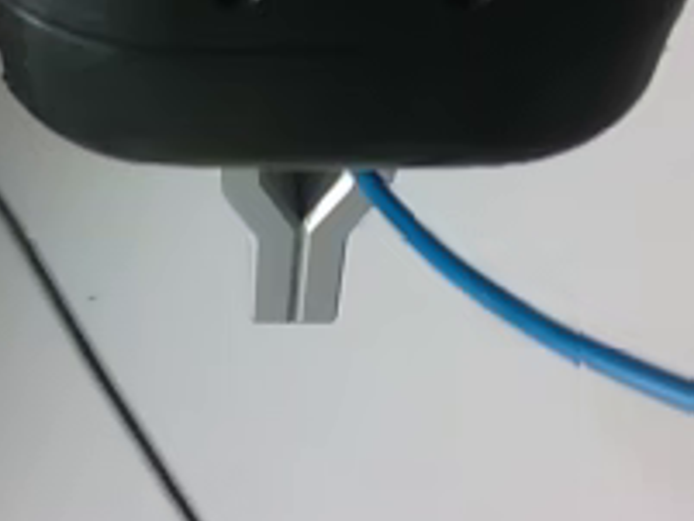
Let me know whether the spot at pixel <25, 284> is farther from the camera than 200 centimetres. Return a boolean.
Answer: False
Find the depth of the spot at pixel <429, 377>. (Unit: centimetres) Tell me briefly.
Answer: About 102.5 centimetres.
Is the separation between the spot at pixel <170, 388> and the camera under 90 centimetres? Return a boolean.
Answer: False
